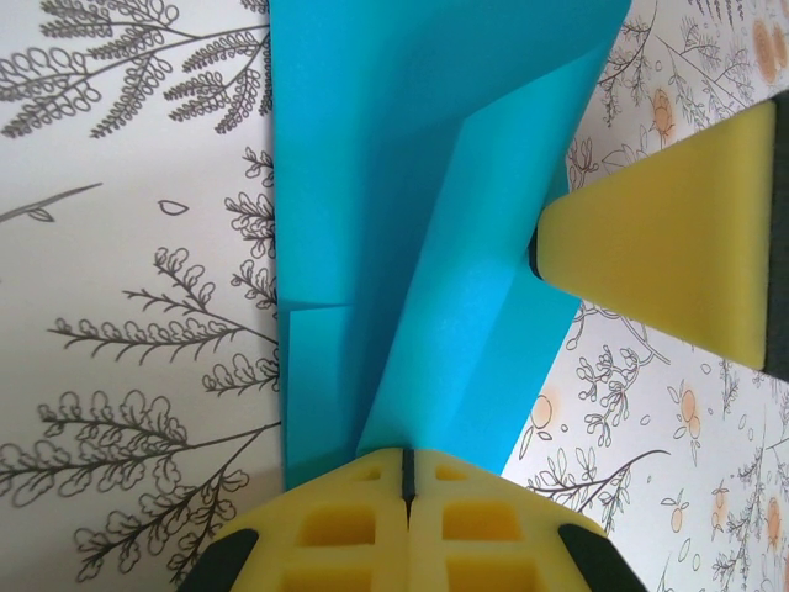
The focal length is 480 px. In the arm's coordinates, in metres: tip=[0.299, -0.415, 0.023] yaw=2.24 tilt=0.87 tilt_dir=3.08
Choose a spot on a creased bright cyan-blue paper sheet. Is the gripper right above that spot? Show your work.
Creased bright cyan-blue paper sheet: at (428, 114)
Where the gripper would land: (390, 468)
Offset right in the picture ≈ 0.005 m
Offset up in the picture ≈ 0.076 m
Picture right, in the arm's axes = (cos(yaw), sin(yaw)) = (cos(2.24), sin(2.24)) = (-0.620, 0.784)
Picture up, in the arm's axes = (-sin(yaw), cos(yaw)) = (-0.784, -0.620)
Move = offset right · picture right + offset up · picture up = 0.005 · (-0.620, 0.784) + 0.076 · (-0.784, -0.620) = (-0.063, -0.043) m
New position = tip + move = (0.299, -0.415) + (-0.063, -0.043) = (0.236, -0.458) m
Distance to move = √((-0.063)² + (-0.043)²) = 0.076 m
Lined up (within 0.02 m)? 0.076 ≥ 0.02, so no
